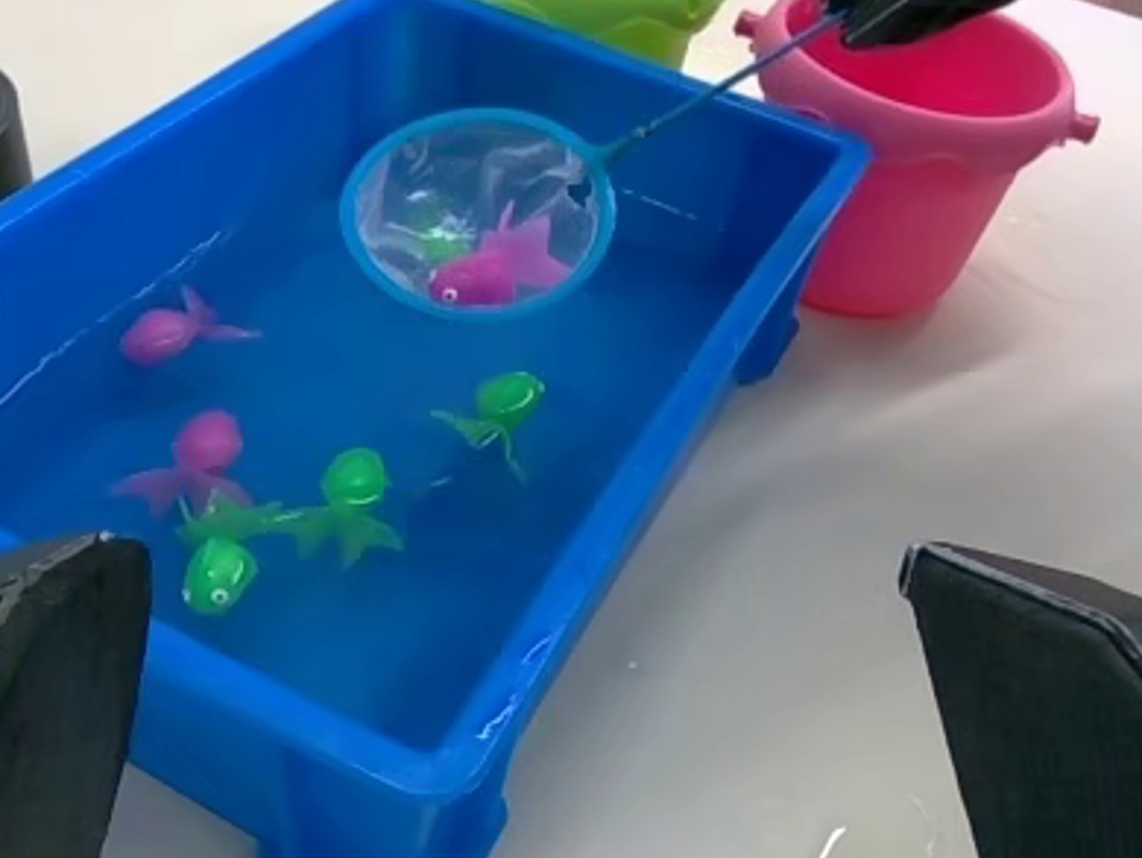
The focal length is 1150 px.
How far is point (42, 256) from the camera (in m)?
0.310
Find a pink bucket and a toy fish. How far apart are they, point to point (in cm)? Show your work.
Pink bucket: at (941, 191), depth ~ 38.8 cm
Toy fish: at (224, 569), depth ~ 28.8 cm
Difference across the image ~ 25.1 cm
Depth difference = 38.8 - 28.8 = 10.0 cm
Straight-line distance = sqrt(difference across the image**2 + depth difference**2) = sqrt(25.1**2 + 10.0**2) = 27.0 cm
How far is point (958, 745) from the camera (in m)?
0.094
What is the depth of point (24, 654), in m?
0.071
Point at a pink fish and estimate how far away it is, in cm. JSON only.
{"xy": [159, 335], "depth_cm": 34.7}
